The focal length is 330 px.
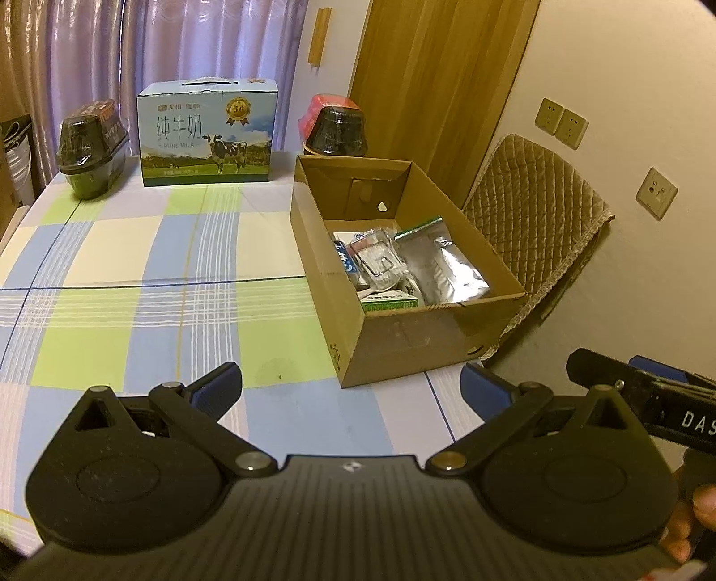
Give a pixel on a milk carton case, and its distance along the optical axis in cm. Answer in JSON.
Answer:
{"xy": [206, 134], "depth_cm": 54.7}

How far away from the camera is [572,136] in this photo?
0.670m

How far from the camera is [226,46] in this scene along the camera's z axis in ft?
3.637

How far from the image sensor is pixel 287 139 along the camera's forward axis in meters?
1.449

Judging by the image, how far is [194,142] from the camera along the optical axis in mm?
549

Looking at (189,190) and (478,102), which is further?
(478,102)

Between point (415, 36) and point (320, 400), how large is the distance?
0.825m

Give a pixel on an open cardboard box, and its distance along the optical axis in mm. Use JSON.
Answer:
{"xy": [425, 335], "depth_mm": 339}

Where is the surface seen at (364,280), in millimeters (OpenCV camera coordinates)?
(16, -6, 450)

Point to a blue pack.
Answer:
(346, 260)

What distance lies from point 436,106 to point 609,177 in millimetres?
503

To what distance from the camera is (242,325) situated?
0.409 meters

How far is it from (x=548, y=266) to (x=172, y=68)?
1643mm

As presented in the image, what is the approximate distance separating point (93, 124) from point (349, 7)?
0.706 m

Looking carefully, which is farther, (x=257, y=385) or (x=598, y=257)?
(x=598, y=257)

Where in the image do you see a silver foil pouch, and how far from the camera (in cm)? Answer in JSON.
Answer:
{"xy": [441, 268], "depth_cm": 43.3}

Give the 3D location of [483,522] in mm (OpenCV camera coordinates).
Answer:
(22, 39, 42)

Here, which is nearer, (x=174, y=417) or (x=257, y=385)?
(x=174, y=417)

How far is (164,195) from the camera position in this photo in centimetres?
56.9

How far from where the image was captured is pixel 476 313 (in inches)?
13.45

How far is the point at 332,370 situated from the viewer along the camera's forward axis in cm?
38.9

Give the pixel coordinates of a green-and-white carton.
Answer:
(389, 304)

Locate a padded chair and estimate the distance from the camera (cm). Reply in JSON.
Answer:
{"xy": [533, 215], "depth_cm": 77.3}
